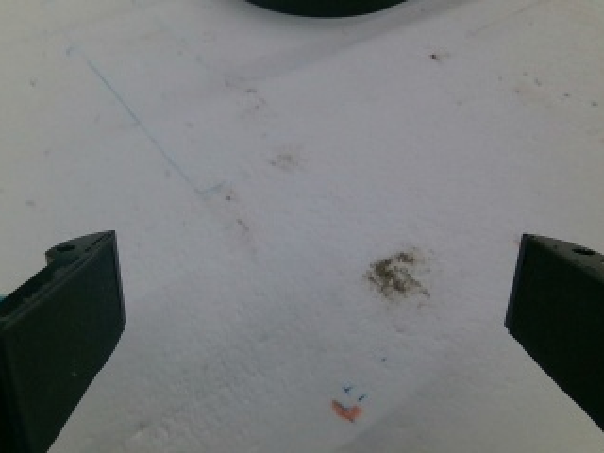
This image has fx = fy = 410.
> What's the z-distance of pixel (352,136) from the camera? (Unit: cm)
Roughly 20.8 cm.
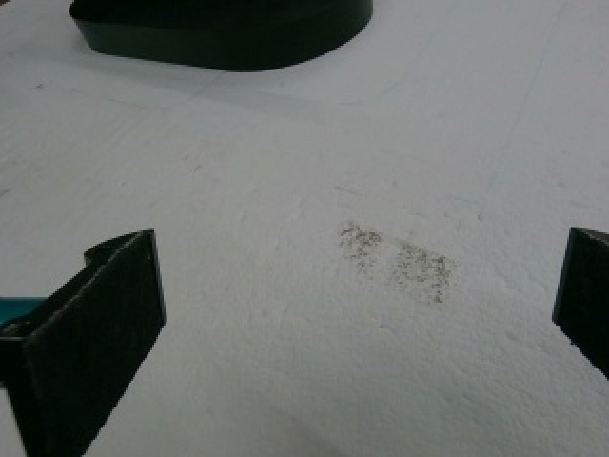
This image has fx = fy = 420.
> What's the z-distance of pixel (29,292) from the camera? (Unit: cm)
Roughly 19.6 cm.
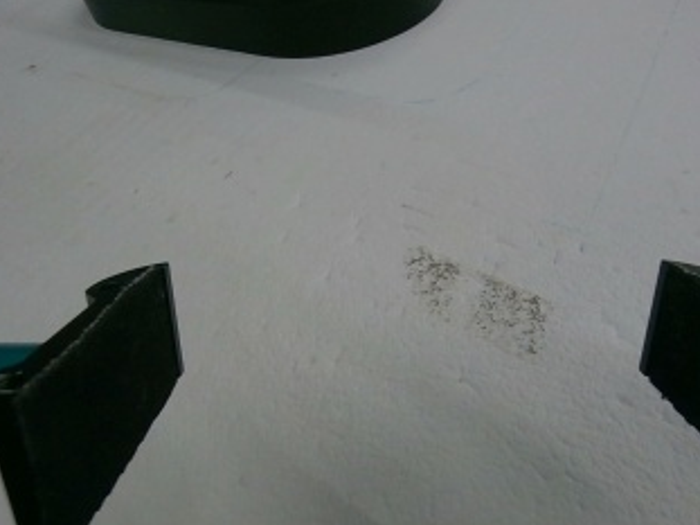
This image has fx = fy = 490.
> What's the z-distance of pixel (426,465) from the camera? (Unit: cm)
Roughly 12.9 cm.
